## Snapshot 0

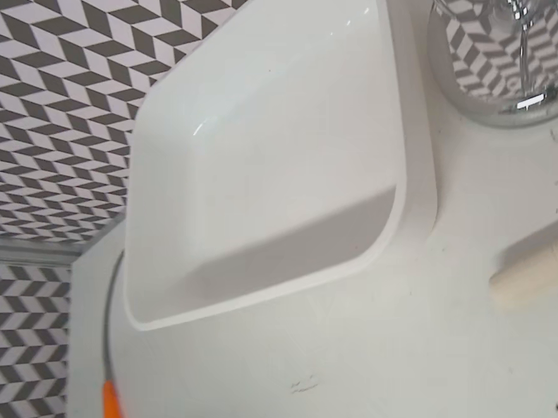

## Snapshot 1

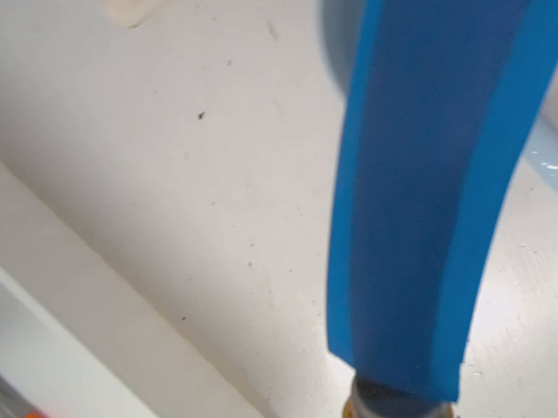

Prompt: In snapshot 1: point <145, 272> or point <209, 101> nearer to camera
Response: point <209, 101>

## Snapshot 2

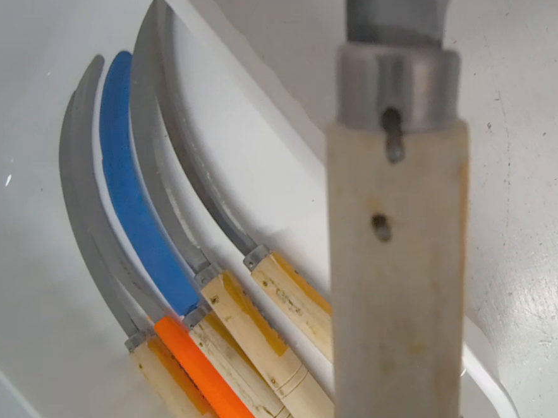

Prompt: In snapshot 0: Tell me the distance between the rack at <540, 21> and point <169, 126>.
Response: My estimate is 40.5cm.

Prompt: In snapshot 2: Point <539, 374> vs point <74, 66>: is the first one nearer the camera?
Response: Yes

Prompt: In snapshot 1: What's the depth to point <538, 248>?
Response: I'd say 21.4cm.

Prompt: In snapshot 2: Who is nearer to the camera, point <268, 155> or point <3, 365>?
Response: Point <268, 155> is closer.

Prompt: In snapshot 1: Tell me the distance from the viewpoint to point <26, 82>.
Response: 30.9cm or so.

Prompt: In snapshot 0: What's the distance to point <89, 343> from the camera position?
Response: Point <89, 343> sits about 65.5cm away.

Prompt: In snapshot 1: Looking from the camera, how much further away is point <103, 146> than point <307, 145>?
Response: Depth difference is 5.4cm.

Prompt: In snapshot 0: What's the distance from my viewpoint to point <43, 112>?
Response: 54.0cm from the camera.

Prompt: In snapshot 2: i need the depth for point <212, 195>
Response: 27.9cm from the camera.

